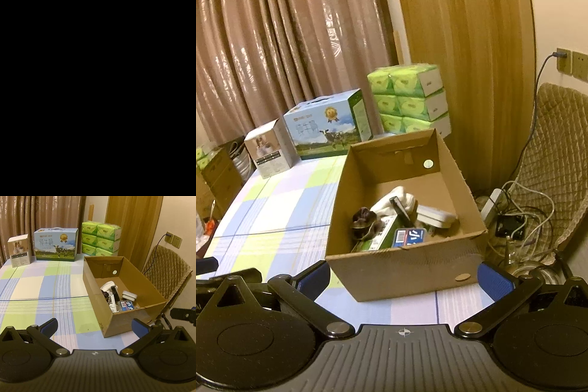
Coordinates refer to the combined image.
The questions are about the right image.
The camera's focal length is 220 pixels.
Which is closer to the camera if you compare the checked tablecloth at 278,211 and the green packet at 384,236?
[1] the checked tablecloth
[2] the green packet
[2]

the white cloth at 399,196 vs the small white carton at 269,154, which is further away
[1] the white cloth
[2] the small white carton
[2]

Can you see whether the white flat case at 437,215 or the open cardboard box at 405,272 is farther from the camera?
[1] the open cardboard box
[2] the white flat case
[2]

depth of the quilted chair at 567,163
[1] 0.288 m
[2] 0.542 m
[2]

Tell which is farther away: the cow at 335,138 or the blue packet at 409,236.
[1] the cow
[2] the blue packet
[1]

What is the true 3D distance from the cow at 335,138 to the quilted chair at 567,163?
[1] 0.473 m
[2] 0.771 m
[2]

depth of the point at 579,100
[1] 0.622 m
[2] 0.438 m
[2]

Estimate depth: the point at 244,127.
[1] 2.743 m
[2] 1.510 m
[2]

